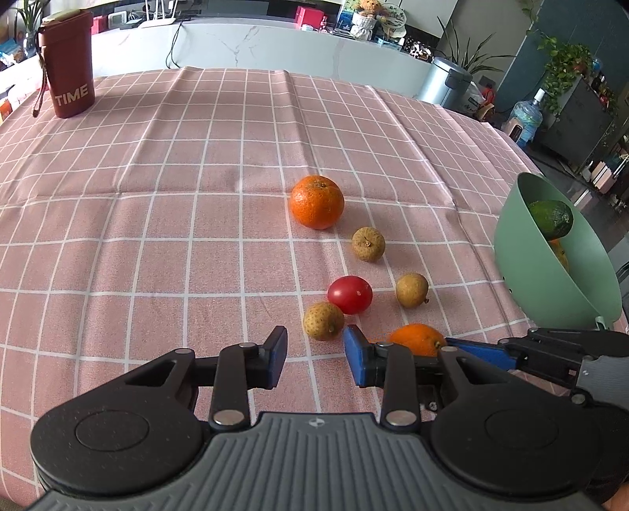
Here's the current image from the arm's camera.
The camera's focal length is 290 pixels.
(1) Does this frame include the green bowl? Write 1 for yes and 0 for no.
Solution: 1
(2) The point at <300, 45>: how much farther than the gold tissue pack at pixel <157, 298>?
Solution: There isn't a gold tissue pack in this view.
(3) is the camera less than 40 cm away from the dark green fruit
Write 1 for yes and 0 for no.
Solution: 1
(4) Roughly how far is the point at <260, 226> from the point at <248, 306> in the actual scene?
Solution: 7.0 cm
(5) Locate a longan with one point.
Solution: <323, 320>
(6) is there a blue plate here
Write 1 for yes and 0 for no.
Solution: 0
